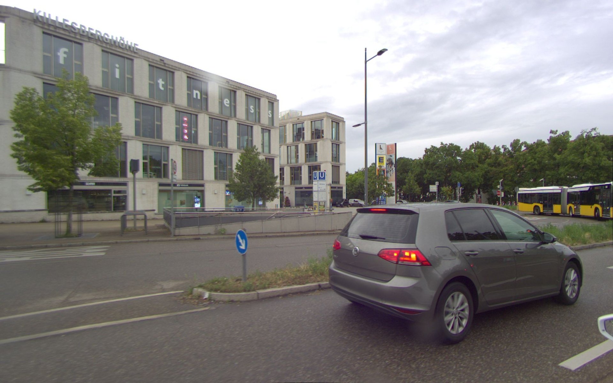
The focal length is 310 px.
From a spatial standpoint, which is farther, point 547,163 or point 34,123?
point 547,163

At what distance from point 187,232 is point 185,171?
928 inches

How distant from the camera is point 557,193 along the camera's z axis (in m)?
33.3

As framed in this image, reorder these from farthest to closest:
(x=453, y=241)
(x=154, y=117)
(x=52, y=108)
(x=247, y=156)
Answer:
(x=154, y=117) > (x=247, y=156) > (x=52, y=108) > (x=453, y=241)

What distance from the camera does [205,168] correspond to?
3722 centimetres

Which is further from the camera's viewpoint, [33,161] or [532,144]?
[532,144]

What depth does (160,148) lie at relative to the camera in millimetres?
33291

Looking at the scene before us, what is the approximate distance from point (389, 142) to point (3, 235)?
4375cm

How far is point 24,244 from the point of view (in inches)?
426

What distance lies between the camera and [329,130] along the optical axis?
57.5 meters

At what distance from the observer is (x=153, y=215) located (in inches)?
906

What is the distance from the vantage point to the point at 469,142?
79672 mm

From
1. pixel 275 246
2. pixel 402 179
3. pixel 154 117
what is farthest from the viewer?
pixel 402 179

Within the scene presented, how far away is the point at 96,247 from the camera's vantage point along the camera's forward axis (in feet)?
34.1

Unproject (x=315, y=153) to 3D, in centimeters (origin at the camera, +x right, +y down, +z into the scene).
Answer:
(126, -707, 5743)

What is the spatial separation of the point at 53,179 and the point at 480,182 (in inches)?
2999

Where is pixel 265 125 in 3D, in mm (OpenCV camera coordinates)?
(-6154, -9349, 44938)

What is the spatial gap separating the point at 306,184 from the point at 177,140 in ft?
92.2

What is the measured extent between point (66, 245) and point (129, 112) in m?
23.9

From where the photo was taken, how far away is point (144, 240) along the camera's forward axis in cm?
1226

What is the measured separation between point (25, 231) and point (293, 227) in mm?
11812

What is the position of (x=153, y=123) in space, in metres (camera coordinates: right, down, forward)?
(-16.16, -7.10, 32.74)

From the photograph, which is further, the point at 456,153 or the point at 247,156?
the point at 456,153
